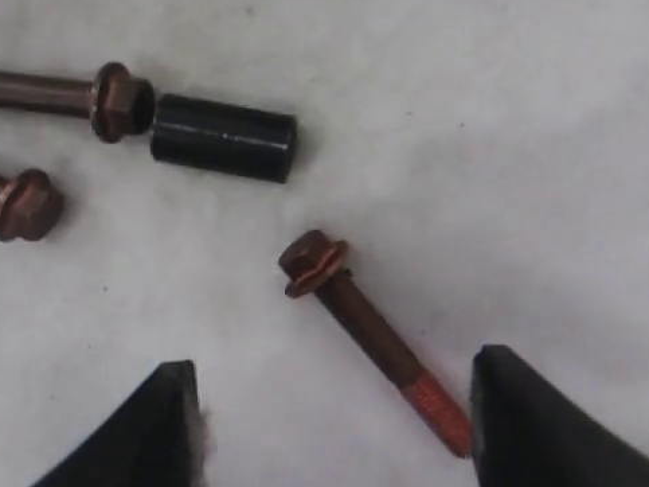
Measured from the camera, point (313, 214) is 168 mm away.
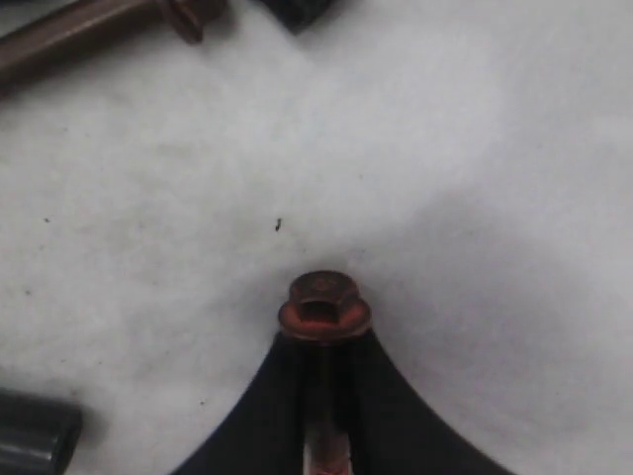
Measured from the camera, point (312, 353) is 97 mm away.
